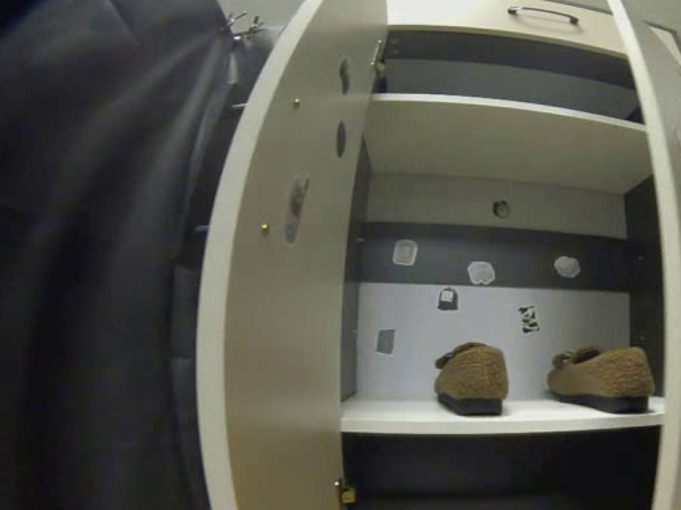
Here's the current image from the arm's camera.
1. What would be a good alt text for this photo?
An open cabinet with a pair of brown shoes on one of its white shelves, next to a dark hanging sheet.
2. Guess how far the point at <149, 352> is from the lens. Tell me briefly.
The depth is 0.670 metres.
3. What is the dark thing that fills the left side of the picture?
It is a large, dark, wrinkled sheet that looks like a curtain or cover.
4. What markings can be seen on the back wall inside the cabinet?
Several small sticker-like patches are scattered across it, some pale and some dark.
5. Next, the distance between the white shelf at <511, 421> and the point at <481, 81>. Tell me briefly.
Straight line: 0.602 metres.
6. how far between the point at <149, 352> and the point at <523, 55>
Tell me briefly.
Roughly 0.794 metres.
